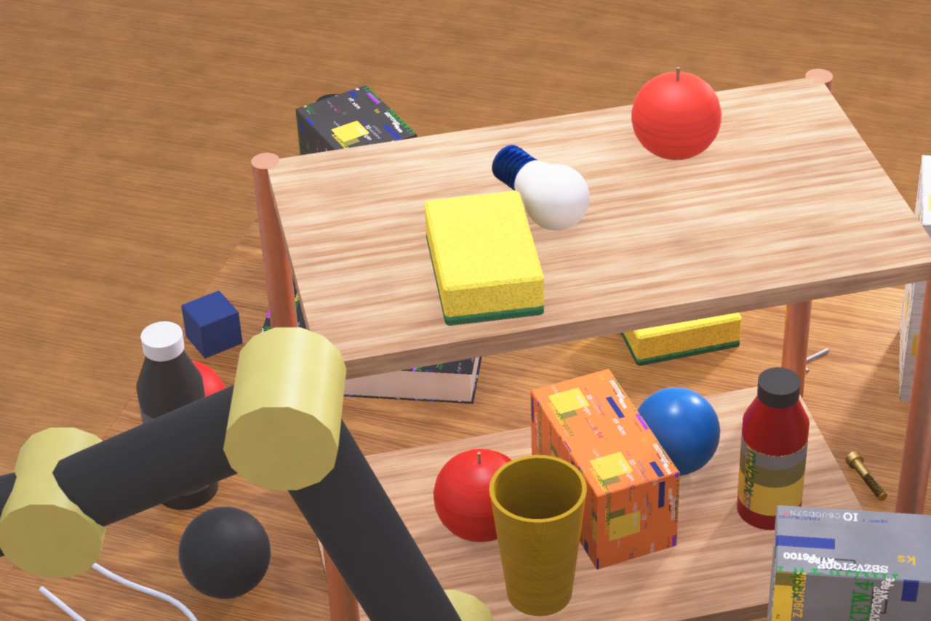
the spot at pixel (922, 118) distance to camera ... 3.39 m
distance from camera to the cup at (538, 542) ... 1.38 m
estimated depth of the block at (212, 324) ... 1.68 m
measured depth of the box at (609, 466) ... 1.44 m
